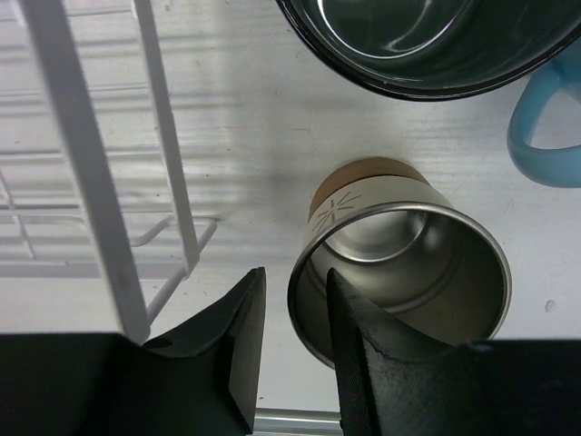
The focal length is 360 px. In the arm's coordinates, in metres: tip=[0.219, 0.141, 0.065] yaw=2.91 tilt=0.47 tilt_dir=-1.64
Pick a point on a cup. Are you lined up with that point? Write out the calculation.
Cup: pixel (382, 227)
Spot straight below the gripper: (294, 266)
Gap right in the image ≈ 0.045 m
Gap up in the image ≈ -0.006 m (measured parallel to the ground, though from here the point appears above the landing spot)
Image right, in the arm's axes = (cos(yaw), sin(yaw)) = (cos(2.91), sin(2.91)) = (-0.973, 0.230)
Image up, in the arm's axes = (-sin(yaw), cos(yaw)) = (-0.230, -0.973)
Move = gap right × image right + gap up × image up = 0.045 × (-0.973, 0.230) + (-0.006) × (-0.230, -0.973) = (-0.042, 0.016) m
Target = tip + move = (0.219, 0.141) + (-0.042, 0.016) = (0.177, 0.157) m
Distance to move = √((-0.042)² + 0.016²) = 0.045 m
Lined up (within 0.02 m)? 0.045 ≥ 0.02, so no
